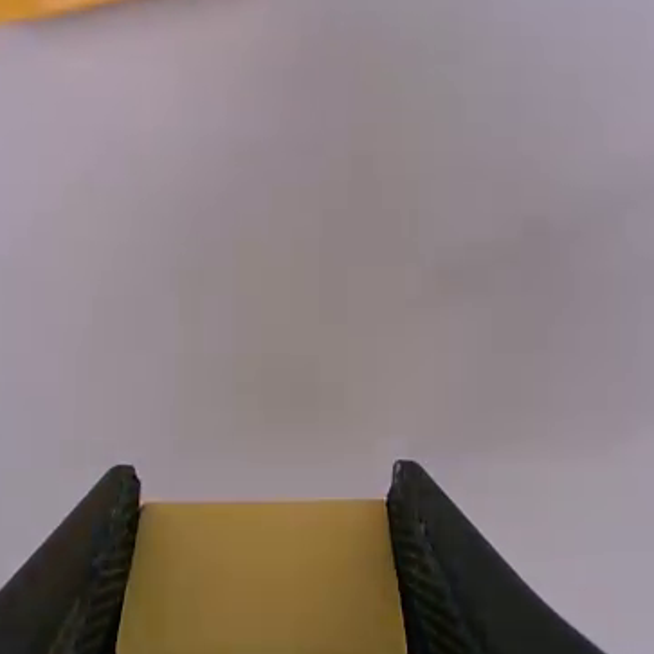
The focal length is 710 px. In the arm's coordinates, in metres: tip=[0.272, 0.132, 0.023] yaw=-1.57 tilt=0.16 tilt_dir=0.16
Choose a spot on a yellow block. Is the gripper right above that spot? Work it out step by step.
Yellow block: at (262, 584)
Where the gripper would land: (268, 505)
Error right in the picture ≈ -0.001 m
Error up in the picture ≈ -0.002 m
Picture right, in the arm's axes = (cos(yaw), sin(yaw)) = (cos(-1.57), sin(-1.57)) = (0.001, -1.000)
Picture up, in the arm's axes = (-sin(yaw), cos(yaw)) = (1.000, 0.001)
Move = error right · picture right + error up · picture up = -0.001 · (0.001, -1.000) + (-0.002) · (1.000, 0.001) = (-0.002, 0.001) m
Target = tip + move = (0.272, 0.132) + (-0.002, 0.001) = (0.270, 0.133) m
Length of the move = √((-0.002)² + 0.001²) = 0.002 m
Lined up (within 0.02 m)? 0.002 < 0.02, so yes
